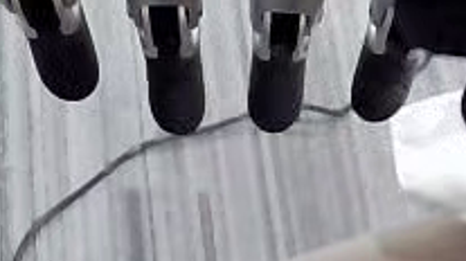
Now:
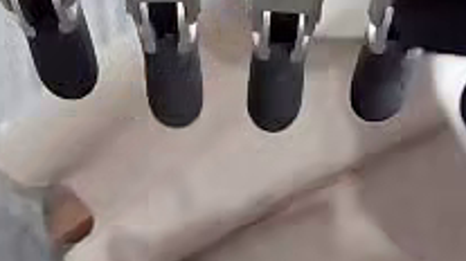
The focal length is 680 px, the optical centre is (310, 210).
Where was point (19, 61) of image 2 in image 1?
[192, 239]
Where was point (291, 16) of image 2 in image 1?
on the gripper
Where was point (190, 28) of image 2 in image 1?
on the gripper
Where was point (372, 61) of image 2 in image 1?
on the gripper
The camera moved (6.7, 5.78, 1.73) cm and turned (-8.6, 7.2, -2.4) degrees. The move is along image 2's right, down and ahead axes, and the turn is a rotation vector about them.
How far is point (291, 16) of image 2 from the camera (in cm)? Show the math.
Match in image 1: it moves with the camera, so can't triangulate
Estimated depth ≈ 16.3 cm
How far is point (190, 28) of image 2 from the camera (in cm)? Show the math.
Match in image 1: it moves with the camera, so can't triangulate
Estimated depth ≈ 17.4 cm
